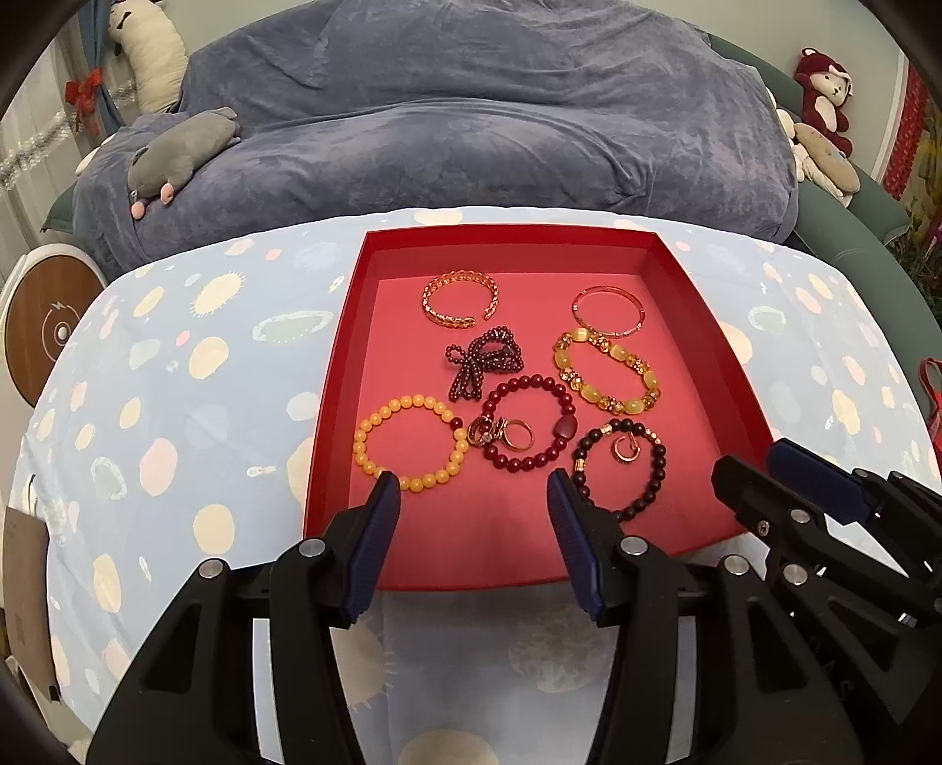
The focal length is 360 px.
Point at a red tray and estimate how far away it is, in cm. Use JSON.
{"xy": [341, 377], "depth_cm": 19.5}
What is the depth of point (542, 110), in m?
0.77
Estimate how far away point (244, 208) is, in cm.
65.3
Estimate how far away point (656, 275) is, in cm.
27.0
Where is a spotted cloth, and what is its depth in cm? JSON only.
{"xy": [176, 377], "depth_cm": 23.8}
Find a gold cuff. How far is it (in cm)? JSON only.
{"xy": [460, 298], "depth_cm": 27.6}
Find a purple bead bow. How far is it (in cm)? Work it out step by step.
Pixel: (486, 364)
Edges: (455, 376), (520, 349)
Span in the image = √((520 - 455)² + (376 - 349)²) = 70 px
Real span ≈ 4.8 cm
Depth = focal length × real span / span in the image = 360 × 4.8 / 70 = 24.7 cm
